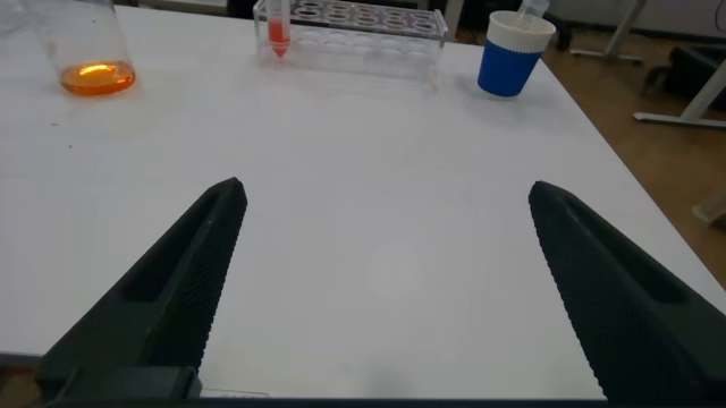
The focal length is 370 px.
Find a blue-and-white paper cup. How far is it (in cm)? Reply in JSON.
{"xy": [515, 45], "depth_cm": 43.1}
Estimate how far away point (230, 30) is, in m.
0.576
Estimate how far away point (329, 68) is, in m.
0.504
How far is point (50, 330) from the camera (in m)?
0.216
